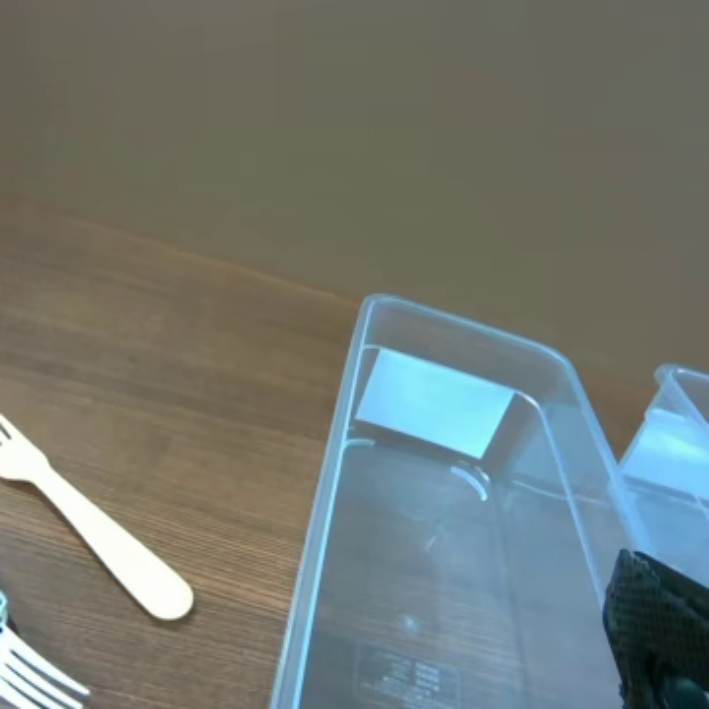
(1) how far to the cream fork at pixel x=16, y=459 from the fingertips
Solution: 27.8 cm
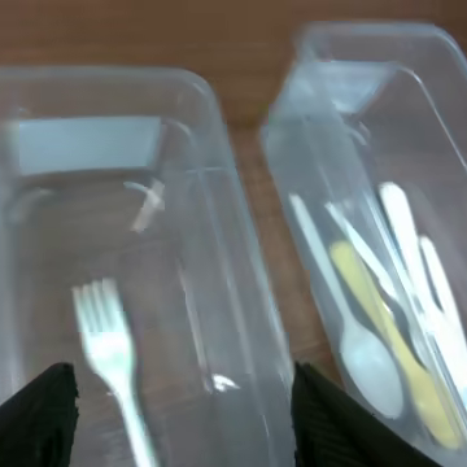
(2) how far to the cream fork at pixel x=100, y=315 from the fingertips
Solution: 18.3 cm
